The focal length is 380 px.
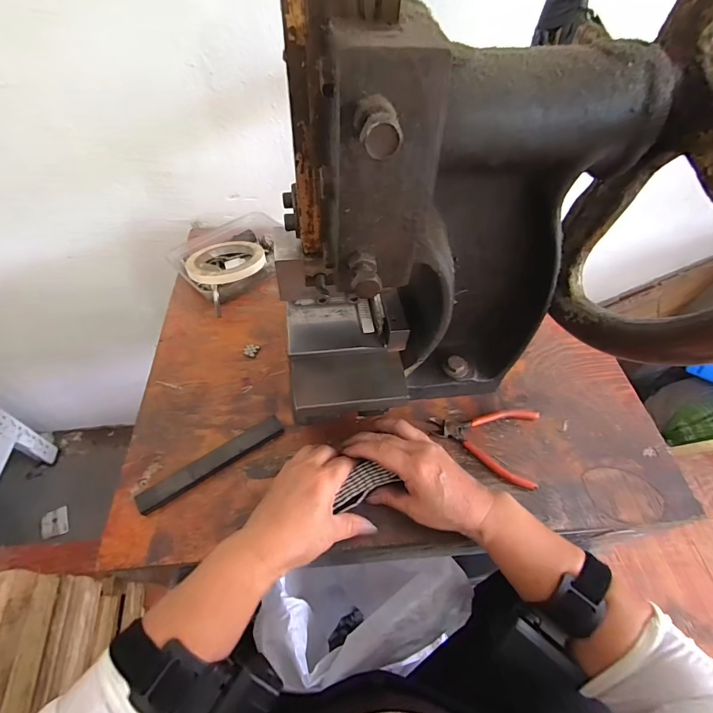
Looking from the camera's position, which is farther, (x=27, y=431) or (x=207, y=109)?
(x=27, y=431)

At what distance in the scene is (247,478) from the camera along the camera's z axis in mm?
389

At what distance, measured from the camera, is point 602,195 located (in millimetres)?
318

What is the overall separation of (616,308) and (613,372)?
0.551 metres

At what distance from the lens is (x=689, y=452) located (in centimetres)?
69.5

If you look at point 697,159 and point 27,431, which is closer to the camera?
point 697,159

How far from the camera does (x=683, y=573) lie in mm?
566

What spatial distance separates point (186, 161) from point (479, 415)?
21.81 inches

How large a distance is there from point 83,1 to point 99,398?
0.864 m

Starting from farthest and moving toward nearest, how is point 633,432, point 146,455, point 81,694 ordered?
point 633,432 → point 146,455 → point 81,694

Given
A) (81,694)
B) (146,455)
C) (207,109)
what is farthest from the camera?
(207,109)

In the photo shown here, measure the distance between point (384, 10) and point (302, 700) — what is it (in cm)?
69.3

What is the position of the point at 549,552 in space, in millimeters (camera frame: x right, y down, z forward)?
(163, 166, 317)

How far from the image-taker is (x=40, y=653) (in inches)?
12.42

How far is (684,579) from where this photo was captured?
1.845 feet

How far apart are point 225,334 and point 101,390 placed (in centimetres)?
70.2

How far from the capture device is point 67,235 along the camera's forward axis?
0.659m

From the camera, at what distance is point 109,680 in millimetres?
229

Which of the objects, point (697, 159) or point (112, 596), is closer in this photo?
point (697, 159)

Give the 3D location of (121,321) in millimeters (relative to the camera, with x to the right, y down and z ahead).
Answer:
(-521, -78, 830)

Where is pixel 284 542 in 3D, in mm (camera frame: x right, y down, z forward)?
(-55, 142, 286)

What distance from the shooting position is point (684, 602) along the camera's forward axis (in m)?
0.544

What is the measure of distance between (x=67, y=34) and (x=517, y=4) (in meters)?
0.523
